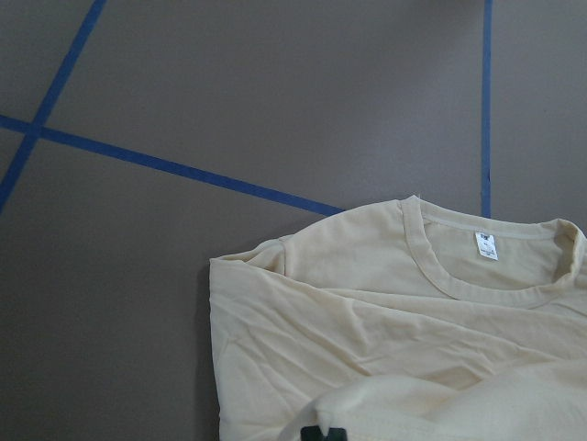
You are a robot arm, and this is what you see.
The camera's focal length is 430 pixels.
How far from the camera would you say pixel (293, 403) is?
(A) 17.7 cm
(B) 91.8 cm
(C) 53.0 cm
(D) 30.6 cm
D
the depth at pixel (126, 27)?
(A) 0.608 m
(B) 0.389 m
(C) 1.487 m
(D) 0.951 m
B
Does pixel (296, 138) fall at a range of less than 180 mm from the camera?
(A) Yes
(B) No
B
